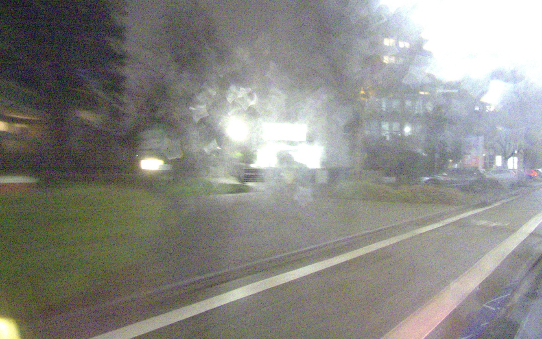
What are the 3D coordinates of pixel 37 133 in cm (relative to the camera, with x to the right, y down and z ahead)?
(-1550, -211, 1890)

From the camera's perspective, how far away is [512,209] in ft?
33.8

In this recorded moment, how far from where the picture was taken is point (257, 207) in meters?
9.14

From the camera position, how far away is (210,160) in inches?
1353

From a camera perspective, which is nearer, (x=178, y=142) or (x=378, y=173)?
(x=178, y=142)

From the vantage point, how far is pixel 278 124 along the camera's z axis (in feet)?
155

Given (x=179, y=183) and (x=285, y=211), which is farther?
(x=179, y=183)

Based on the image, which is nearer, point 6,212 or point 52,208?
point 6,212

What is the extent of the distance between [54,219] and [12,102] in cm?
1603

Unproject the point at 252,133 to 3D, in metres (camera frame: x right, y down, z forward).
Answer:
(-3.09, -6.41, 57.33)

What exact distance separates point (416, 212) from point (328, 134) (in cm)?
2705

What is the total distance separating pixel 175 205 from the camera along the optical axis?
8988mm

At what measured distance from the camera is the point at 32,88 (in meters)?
16.7

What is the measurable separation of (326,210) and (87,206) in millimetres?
6731

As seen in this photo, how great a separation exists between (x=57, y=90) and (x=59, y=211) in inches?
472

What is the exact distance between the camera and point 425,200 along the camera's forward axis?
38.2 ft

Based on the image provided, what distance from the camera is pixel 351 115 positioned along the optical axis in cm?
1235

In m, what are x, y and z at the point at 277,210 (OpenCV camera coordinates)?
(0.30, 1.33, 8.72)

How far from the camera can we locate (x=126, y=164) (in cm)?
1907

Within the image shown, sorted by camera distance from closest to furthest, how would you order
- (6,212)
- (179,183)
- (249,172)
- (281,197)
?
(6,212), (281,197), (179,183), (249,172)

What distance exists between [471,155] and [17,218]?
87.5ft

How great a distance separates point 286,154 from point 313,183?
425 inches

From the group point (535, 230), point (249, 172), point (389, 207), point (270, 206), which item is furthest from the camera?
point (249, 172)
